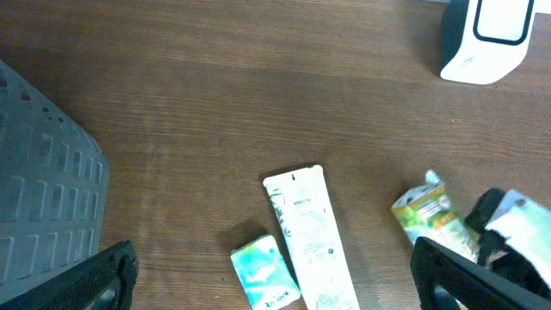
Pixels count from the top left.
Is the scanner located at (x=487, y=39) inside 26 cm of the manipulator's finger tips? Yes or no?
No
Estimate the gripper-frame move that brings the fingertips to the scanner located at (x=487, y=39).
27.2 cm to the right, 5.0 cm up and 31.7 cm forward
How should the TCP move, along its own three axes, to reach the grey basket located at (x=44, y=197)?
16.9 cm to the left, 4.4 cm down and 9.6 cm forward
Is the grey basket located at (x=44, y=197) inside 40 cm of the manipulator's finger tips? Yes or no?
Yes
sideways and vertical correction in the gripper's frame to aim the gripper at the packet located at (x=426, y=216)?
16.9 cm to the right and 12.8 cm down
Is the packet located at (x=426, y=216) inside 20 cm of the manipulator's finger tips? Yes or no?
No
